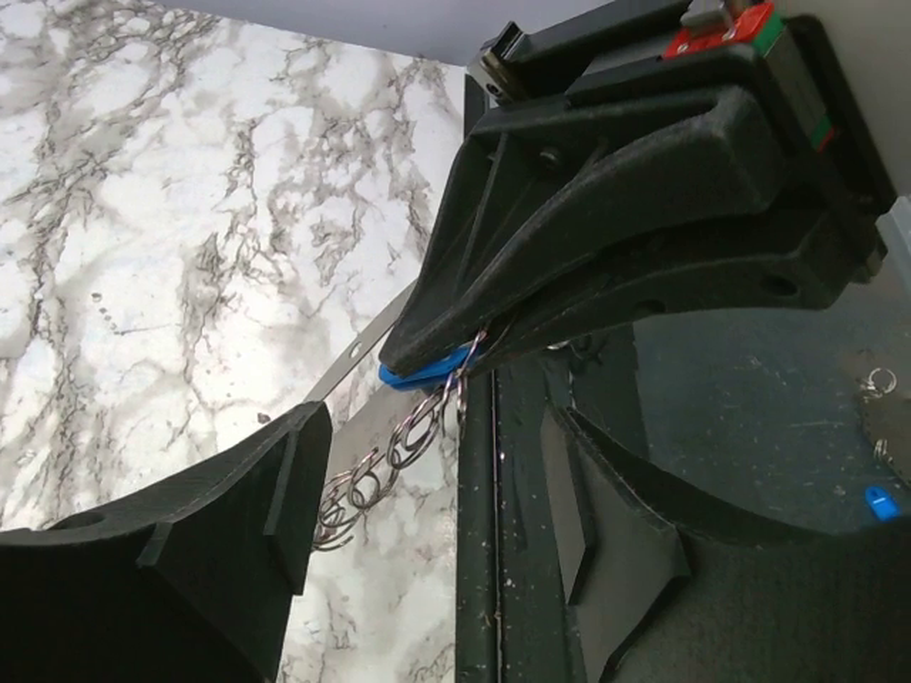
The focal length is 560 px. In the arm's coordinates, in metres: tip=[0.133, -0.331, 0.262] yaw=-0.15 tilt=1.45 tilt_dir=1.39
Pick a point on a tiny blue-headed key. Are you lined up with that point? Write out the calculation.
Tiny blue-headed key: at (429, 377)
Where the gripper would land if it went straight down: (373, 583)
Offset right in the picture ≈ 0.000 m
Offset up in the picture ≈ 0.020 m
Picture right, in the arm's axes = (cos(yaw), sin(yaw)) = (cos(-0.15), sin(-0.15)) = (0.989, -0.149)
Picture up, in the arm's axes = (-sin(yaw), cos(yaw)) = (0.149, 0.989)
Move = offset right × picture right + offset up × picture up = 0.000 × (0.989, -0.149) + 0.020 × (0.149, 0.989) = (0.003, 0.020) m
New position = tip + move = (0.133, -0.331) + (0.003, 0.020) = (0.136, -0.311) m
Distance to move = √(0.003² + 0.020²) = 0.02022 m
Lined up (within 0.02 m)? 0.02022 ≥ 0.02, so no
